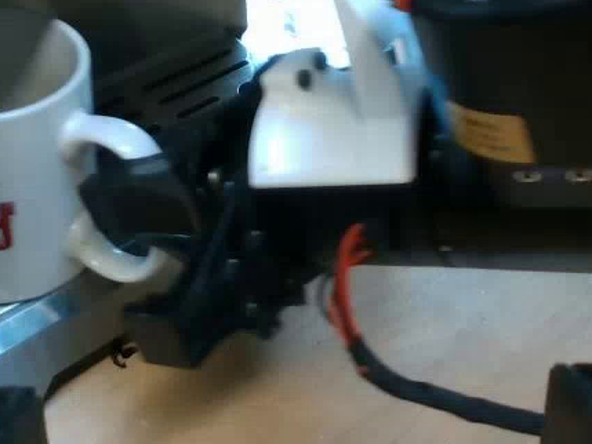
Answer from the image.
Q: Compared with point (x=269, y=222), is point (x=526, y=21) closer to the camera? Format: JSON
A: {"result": true}
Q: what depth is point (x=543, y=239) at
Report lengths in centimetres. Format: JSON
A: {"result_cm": 21.9}
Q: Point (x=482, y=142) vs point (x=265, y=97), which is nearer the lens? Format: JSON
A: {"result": "point (x=482, y=142)"}
